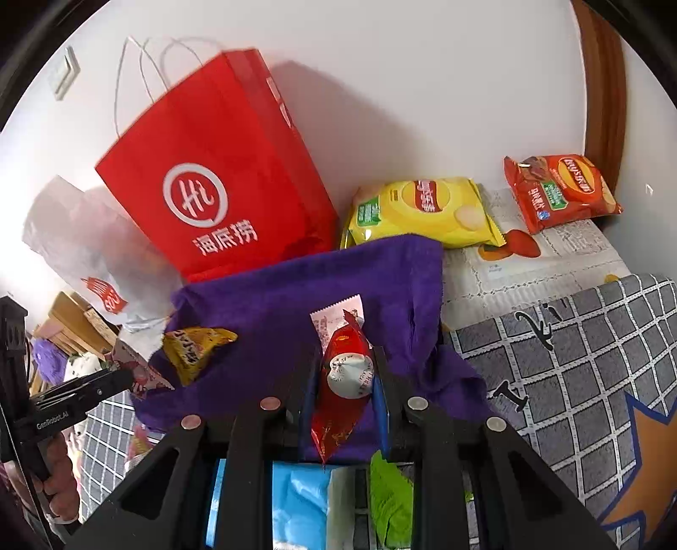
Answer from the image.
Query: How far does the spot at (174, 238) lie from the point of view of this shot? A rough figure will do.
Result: about 28 cm
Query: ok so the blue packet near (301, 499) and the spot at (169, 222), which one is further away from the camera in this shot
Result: the spot at (169, 222)
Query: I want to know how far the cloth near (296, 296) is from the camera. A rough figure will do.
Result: about 30 cm
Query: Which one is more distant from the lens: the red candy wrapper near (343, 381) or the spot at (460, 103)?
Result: the spot at (460, 103)
